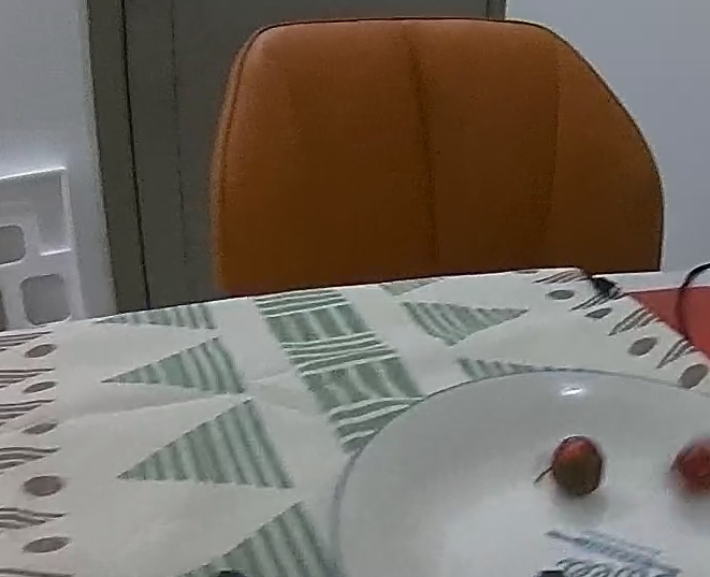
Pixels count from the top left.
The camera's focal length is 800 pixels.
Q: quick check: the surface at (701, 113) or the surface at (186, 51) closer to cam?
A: the surface at (701, 113)
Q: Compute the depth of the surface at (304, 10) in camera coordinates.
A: 155.4cm
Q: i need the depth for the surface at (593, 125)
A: 78.0cm
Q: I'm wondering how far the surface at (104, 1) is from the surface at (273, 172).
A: 99.7cm
